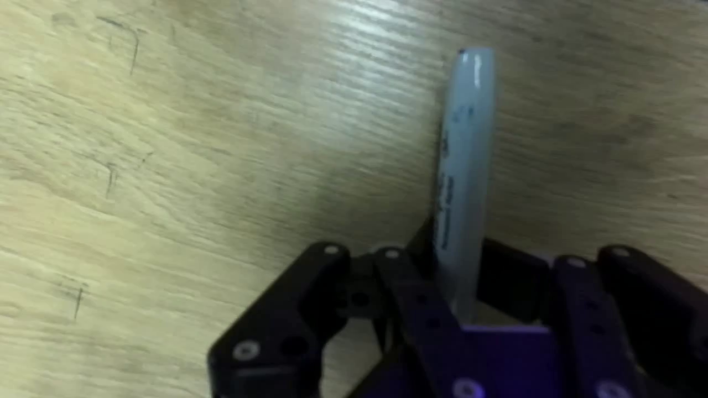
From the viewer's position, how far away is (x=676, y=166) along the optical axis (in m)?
0.16

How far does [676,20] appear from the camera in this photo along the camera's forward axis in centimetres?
15.4

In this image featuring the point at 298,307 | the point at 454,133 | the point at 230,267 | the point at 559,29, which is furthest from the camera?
the point at 230,267

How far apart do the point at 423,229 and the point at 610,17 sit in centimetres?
10.8

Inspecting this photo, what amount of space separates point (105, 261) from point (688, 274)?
0.839ft

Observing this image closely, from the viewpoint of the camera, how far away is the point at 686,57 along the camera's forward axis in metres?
0.15

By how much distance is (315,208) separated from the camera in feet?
0.58

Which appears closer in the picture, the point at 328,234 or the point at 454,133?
the point at 454,133

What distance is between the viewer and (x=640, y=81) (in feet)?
0.52

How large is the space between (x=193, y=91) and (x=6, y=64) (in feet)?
0.28

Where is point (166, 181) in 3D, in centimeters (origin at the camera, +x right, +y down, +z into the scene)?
(-8.5, -0.8, 18.1)

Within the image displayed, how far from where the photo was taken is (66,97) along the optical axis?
17.8cm

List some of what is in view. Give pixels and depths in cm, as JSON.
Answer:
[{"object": "marker", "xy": [467, 148], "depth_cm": 12.9}]

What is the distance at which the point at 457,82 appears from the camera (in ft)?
0.43

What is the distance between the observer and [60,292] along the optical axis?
0.638 ft

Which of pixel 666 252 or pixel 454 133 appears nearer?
pixel 454 133

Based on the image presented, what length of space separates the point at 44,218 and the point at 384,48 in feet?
0.57

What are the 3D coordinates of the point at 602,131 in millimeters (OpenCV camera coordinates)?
(98, -27, 162)
